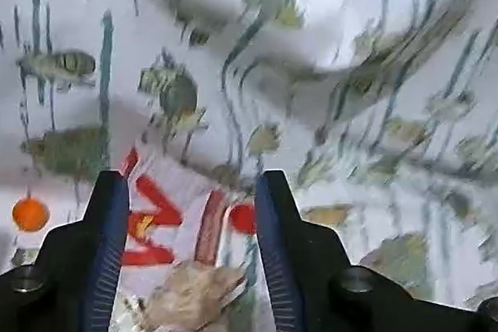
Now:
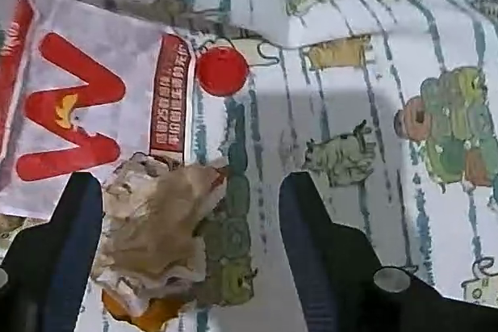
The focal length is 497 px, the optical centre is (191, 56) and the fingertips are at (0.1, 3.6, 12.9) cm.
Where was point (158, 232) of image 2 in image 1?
[201, 304]
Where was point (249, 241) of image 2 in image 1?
[252, 329]
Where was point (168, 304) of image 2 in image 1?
out of view
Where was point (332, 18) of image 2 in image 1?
[326, 192]
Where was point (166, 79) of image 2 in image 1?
[210, 217]
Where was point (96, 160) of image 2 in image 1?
[157, 260]
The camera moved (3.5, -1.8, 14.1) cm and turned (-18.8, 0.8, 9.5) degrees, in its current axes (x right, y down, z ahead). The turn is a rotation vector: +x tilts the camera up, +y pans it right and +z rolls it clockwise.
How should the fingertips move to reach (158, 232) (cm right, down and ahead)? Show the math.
Same point in image 1: (201, 304)
Lens distortion: too large to triangulate
Estimated depth ~ 19.7 cm
Right of the camera ~ -1.4 cm
Down from the camera ~ 7.3 cm
From the fingertips = (right, down, depth) - fingertips = (-1.4, 7.3, 19.7) - (0.1, 3.6, 12.9) = (-1.5, 3.7, 6.8) cm
Between the fingers? no
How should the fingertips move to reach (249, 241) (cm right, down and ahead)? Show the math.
Same point in image 1: (252, 329)
Lens distortion: too large to triangulate
Estimated depth ~ 24.5 cm
Right of the camera ~ 3.0 cm
Down from the camera ~ 9.7 cm
From the fingertips = (right, down, depth) - fingertips = (3.0, 9.7, 24.5) - (0.1, 3.6, 12.9) = (2.9, 6.1, 11.6) cm
Between the fingers? no
